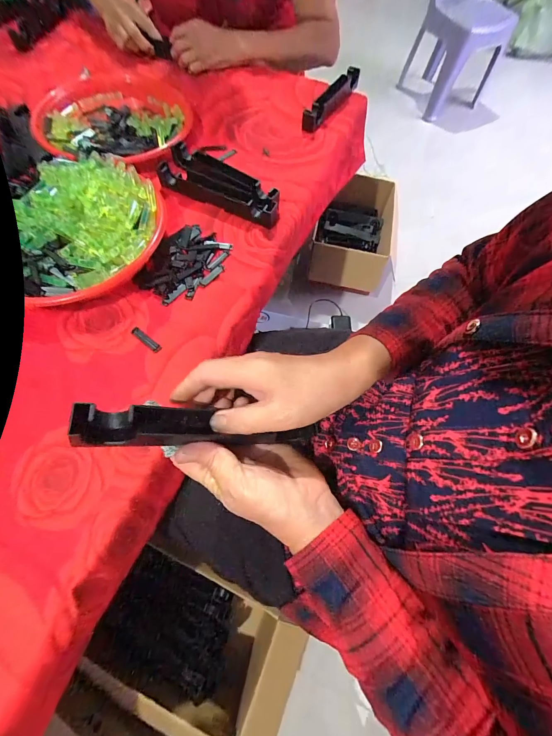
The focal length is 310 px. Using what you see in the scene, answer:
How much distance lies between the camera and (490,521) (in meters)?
0.169

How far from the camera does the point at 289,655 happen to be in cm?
59.4

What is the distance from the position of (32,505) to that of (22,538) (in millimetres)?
29

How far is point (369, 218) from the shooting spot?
3.587 feet

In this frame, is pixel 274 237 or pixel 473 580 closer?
pixel 473 580

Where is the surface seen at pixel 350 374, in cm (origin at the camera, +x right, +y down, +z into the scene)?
(5.8, 0.5, 24.1)

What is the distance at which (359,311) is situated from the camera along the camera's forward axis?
1.050 m

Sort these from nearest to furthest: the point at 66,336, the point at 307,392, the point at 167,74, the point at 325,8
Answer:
the point at 307,392
the point at 66,336
the point at 167,74
the point at 325,8

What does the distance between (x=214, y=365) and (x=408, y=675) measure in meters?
0.248

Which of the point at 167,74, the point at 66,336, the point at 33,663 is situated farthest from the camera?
the point at 167,74

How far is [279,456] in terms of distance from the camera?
279 mm

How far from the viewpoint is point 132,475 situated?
1.050ft

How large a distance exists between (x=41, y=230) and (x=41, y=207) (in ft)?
0.112

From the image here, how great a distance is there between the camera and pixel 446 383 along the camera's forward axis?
8.79 inches

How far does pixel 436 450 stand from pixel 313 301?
33.33 inches

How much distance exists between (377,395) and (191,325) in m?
0.238

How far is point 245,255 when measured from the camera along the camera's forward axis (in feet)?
1.452

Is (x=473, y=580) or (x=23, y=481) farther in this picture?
(x=23, y=481)

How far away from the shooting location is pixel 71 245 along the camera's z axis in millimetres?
389

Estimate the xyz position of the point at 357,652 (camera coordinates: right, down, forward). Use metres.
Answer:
(0.057, 0.199, 0.216)

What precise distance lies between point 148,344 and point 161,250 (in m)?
0.139

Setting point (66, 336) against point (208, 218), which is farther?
point (208, 218)

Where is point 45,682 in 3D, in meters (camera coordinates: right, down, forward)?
(-0.205, 0.280, 0.274)
